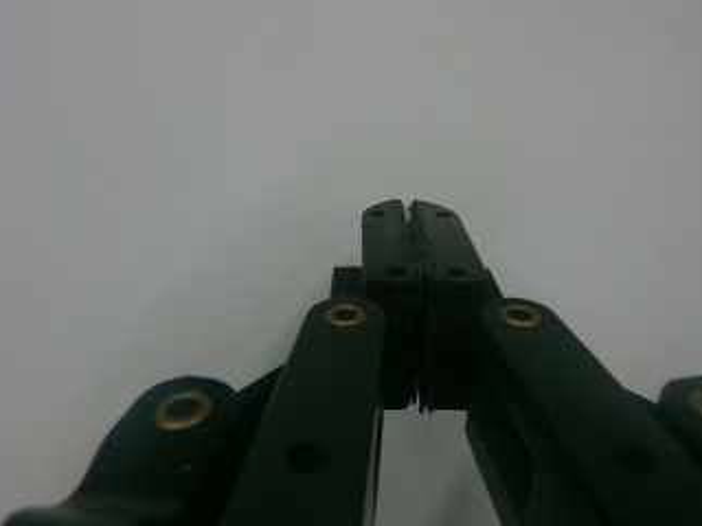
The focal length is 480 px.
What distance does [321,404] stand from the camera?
0.194 ft

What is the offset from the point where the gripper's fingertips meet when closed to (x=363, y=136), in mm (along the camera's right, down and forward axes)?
(-6, -39, 56)

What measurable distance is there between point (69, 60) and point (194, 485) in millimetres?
199

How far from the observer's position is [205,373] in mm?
122

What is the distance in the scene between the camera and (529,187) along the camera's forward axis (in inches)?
5.87

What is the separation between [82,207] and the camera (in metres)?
0.153

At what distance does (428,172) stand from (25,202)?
0.128 metres

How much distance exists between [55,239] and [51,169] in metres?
0.030

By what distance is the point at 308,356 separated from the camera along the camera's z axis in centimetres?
6.8

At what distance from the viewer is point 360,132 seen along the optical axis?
0.541ft

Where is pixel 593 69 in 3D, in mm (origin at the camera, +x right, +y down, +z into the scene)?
(94, -75, 178)

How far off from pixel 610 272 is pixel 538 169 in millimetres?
42

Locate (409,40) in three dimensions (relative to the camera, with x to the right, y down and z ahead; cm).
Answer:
(2.4, -9.0, 19.1)

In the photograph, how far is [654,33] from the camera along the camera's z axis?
0.188 metres

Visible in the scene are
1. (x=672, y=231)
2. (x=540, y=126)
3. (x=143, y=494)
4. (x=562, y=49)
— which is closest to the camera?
(x=143, y=494)

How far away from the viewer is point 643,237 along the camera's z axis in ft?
0.451

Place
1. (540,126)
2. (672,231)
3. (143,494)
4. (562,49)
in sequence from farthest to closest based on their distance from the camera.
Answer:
(562,49) > (540,126) > (672,231) > (143,494)

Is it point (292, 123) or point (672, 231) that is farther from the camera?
point (292, 123)

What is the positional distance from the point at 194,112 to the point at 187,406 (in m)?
0.137

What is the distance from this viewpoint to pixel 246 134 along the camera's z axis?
0.167 meters

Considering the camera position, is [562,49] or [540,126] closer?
[540,126]

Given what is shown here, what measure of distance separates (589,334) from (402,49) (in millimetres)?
130

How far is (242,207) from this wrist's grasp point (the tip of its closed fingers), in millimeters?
62

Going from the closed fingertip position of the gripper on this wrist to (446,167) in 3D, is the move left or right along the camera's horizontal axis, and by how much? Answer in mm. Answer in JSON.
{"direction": "right", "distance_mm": 21}

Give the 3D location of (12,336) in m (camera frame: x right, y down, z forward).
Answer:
(-0.089, 0.019, 0.130)

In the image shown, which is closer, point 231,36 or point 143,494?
point 143,494

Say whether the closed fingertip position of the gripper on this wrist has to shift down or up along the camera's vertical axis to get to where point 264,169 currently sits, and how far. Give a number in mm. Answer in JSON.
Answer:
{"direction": "up", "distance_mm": 26}
